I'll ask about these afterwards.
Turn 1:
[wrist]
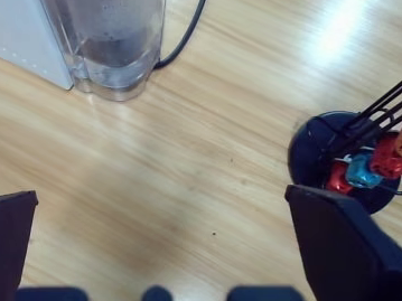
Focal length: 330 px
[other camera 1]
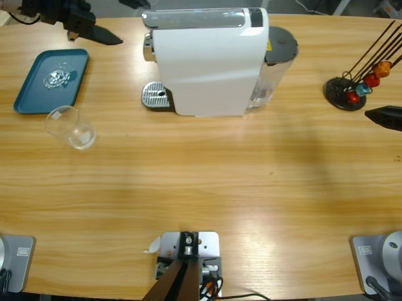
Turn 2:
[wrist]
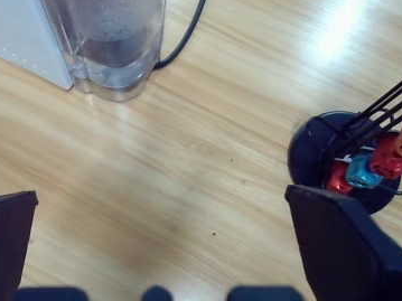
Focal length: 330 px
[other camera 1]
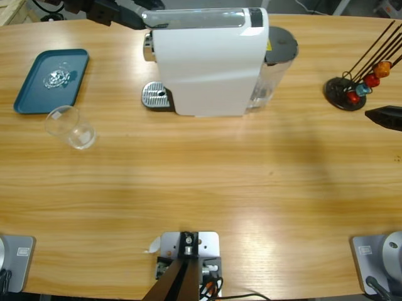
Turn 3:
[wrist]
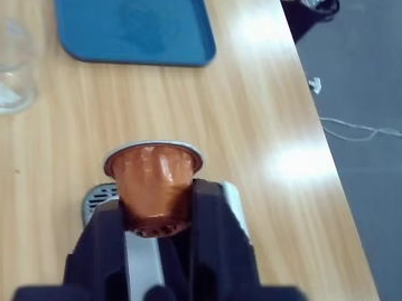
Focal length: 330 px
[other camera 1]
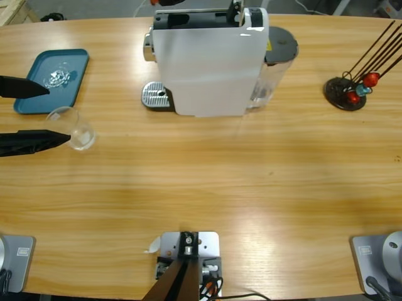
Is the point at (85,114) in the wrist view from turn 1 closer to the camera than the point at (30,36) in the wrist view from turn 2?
no
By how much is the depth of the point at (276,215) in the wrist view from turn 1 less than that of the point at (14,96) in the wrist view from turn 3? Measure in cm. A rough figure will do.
5 cm
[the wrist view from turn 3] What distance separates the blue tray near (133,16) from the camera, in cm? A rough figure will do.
53 cm
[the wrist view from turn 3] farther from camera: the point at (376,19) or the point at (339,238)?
the point at (376,19)
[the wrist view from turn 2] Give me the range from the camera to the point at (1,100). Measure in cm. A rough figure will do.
33 cm
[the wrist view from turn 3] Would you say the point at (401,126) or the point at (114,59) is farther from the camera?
the point at (401,126)
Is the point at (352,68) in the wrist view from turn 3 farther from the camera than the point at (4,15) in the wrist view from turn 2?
yes
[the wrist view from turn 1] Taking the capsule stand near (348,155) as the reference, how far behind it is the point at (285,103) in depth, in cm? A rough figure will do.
6 cm
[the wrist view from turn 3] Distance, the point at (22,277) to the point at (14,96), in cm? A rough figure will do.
21 cm
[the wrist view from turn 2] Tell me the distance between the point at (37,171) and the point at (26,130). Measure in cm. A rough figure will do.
5 cm
